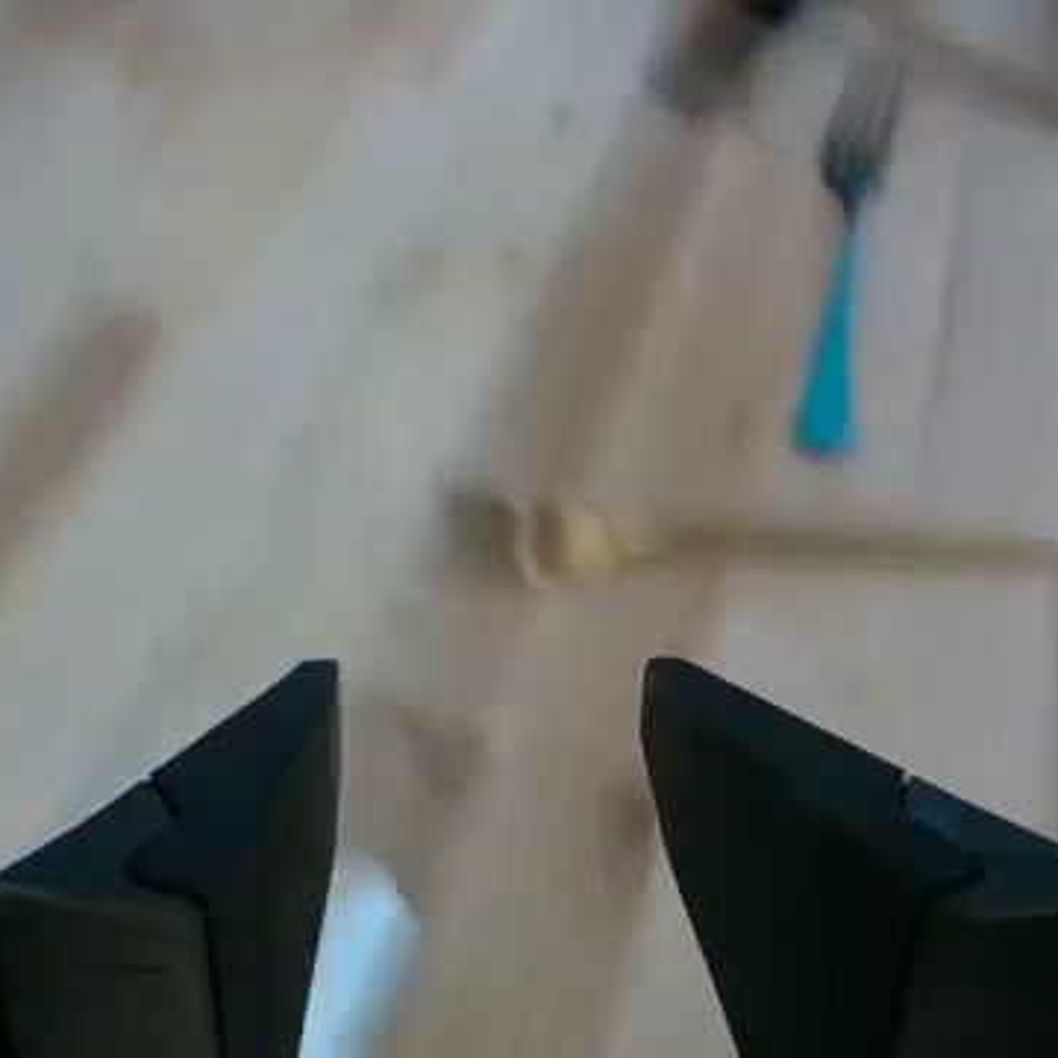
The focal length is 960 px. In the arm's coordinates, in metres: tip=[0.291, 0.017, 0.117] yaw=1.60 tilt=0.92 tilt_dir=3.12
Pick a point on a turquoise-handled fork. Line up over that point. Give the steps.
Turquoise-handled fork: at (856, 145)
Spot straight below the gripper: (413, 918)
Error right in the image: about 0.167 m
Error up in the image: about 0.275 m
Image right, in the arm's axes = (cos(yaw), sin(yaw)) = (cos(1.60), sin(1.60)) = (-0.029, 1.000)
Image up, in the arm's axes = (-sin(yaw), cos(yaw)) = (-1.000, -0.029)
Move = error right * image right + error up * image up = 0.167 * (-0.029, 1.000) + 0.275 * (-1.000, -0.029) = (-0.280, 0.159) m
Goal = tip + move = (0.291, 0.017) + (-0.280, 0.159) = (0.011, 0.176) m
Length of the move = sqrt((-0.280)^2 + 0.159^2) = 0.322 m
Lined up to begin with (within 0.02 m)? 0.322 >= 0.02, so no
